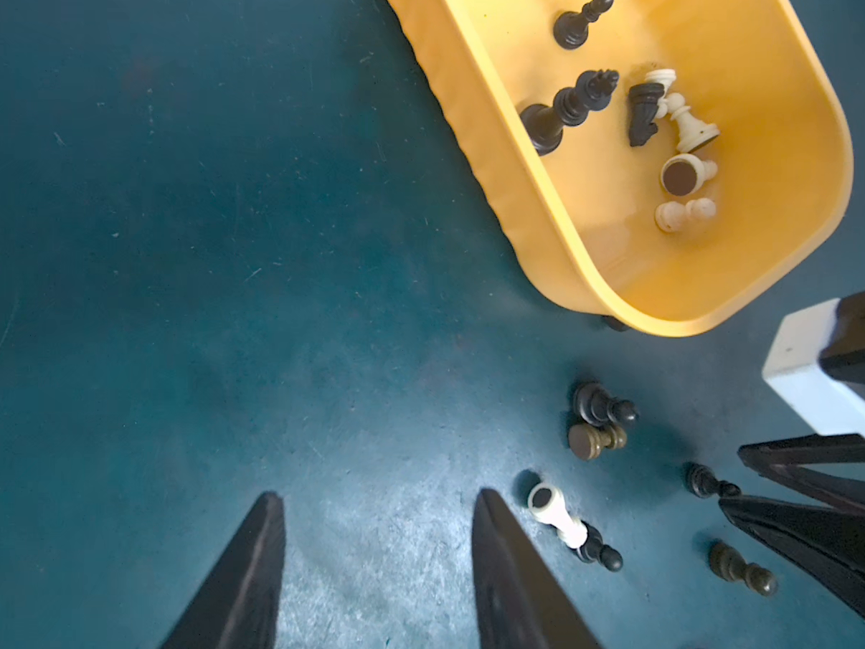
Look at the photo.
Question: The gripper is over the brown pawn at pixel column 729, row 565 and must go to the black pawn at pixel column 571, row 24. Which way across the image should it move, left or right?
Answer: Left

Question: To drag a selection box from the center of the black pawn at pixel column 571, row 24 to the center of the brown pawn at pixel column 729, row 565 in top-origin pixel coordinates, would the y displacement be positive or negative?
Answer: Positive

Question: Of the two sideways gaps around the black pawn at pixel column 571, row 24, is the gap to the left border the larger one?
Answer: Yes

